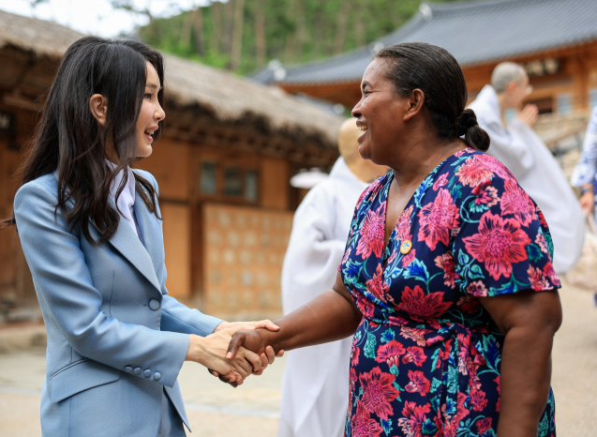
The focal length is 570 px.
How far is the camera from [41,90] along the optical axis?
6190mm

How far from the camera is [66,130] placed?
146cm

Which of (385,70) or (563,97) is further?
(563,97)

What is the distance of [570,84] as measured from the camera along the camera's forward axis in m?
14.9

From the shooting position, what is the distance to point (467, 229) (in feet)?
4.10

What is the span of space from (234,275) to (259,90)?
3136 millimetres

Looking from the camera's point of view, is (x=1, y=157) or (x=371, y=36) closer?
(x=1, y=157)

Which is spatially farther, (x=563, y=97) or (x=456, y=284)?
(x=563, y=97)

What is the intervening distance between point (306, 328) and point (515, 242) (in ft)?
2.69

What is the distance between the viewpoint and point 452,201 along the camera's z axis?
1299 millimetres

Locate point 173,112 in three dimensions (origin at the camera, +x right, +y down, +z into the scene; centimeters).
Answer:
(-151, -129, 690)

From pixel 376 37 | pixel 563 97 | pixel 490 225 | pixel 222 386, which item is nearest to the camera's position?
pixel 490 225

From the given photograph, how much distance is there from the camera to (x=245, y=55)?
2960 cm

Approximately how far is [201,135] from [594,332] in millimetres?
5461

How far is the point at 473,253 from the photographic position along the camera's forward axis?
1.23m

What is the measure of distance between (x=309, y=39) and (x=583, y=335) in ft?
92.9

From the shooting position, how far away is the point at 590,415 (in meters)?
3.28

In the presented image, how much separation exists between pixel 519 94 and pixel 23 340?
5588mm

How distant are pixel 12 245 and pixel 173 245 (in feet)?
7.09

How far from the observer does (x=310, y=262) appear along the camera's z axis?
278 centimetres

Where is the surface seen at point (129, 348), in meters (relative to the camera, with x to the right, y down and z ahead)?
(-0.42, 0.32, 1.42)

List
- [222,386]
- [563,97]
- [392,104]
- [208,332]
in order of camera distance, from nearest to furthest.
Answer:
[392,104] < [208,332] < [222,386] < [563,97]

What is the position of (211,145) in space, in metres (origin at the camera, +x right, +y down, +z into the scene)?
(-1.33, -1.11, 8.67)
